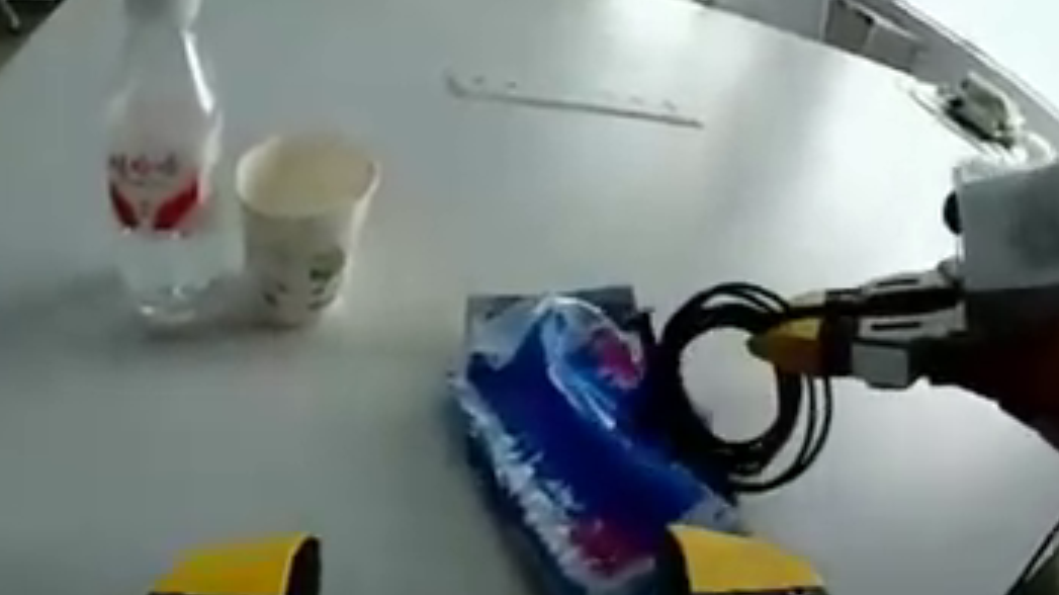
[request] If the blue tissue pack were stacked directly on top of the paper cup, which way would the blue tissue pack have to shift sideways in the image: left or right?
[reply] left
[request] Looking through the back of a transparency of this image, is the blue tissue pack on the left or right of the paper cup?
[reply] left
